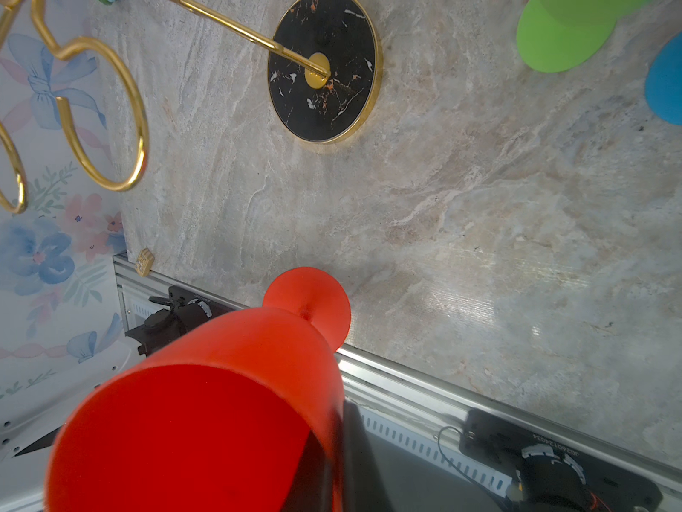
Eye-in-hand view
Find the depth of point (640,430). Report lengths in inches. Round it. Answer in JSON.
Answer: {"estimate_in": 13}
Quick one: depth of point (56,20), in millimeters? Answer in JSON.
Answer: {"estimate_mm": 522}
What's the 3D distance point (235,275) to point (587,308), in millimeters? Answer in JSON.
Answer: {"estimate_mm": 509}
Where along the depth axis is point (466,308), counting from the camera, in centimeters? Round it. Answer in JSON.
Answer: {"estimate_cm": 37}
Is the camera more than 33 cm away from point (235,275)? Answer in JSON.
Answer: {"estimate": true}
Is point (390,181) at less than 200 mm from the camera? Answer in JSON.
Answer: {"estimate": false}
